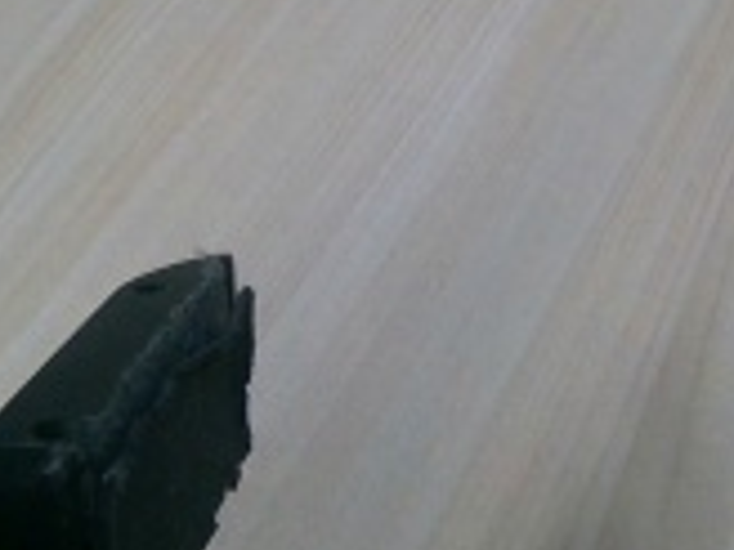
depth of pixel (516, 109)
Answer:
Around 189 mm.
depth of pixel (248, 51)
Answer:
Around 205 mm.
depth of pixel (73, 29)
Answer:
Around 214 mm.
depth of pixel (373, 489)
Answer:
Around 158 mm.
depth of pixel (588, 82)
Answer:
Around 190 mm.
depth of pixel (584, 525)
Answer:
Around 150 mm.
